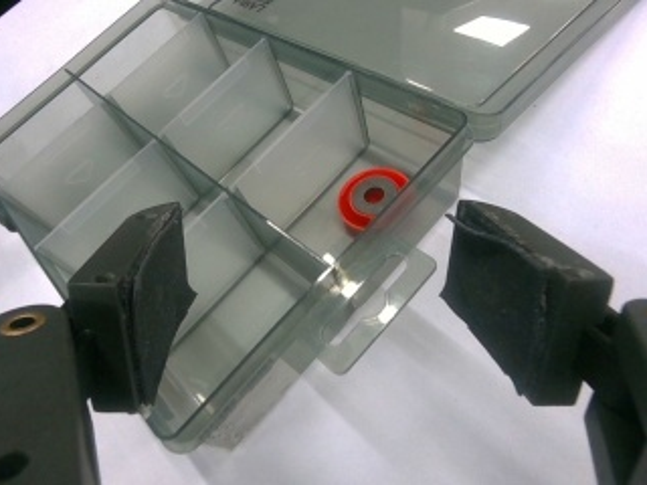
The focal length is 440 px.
How far is pixel (613, 128) from me, looking through this camera? Tell me briefly. Approximately 17.3 cm.
depth check: pixel (140, 205) vs pixel (142, 21), which is farther
Tell me briefly. Probably pixel (142, 21).
How much distance separates the camera from pixel (152, 445)? Tell me briefly. 15.3 cm from the camera.
Distance of pixel (71, 172) from the lens? Tell me briefly. 20.1 cm.
camera to pixel (358, 124) distance pls
Tell me briefly. Pixel (358, 124) sits about 18.3 cm away.
Looking at this photo, what's the depth of pixel (21, 156)? Tell me briefly. I'd say 21.4 cm.
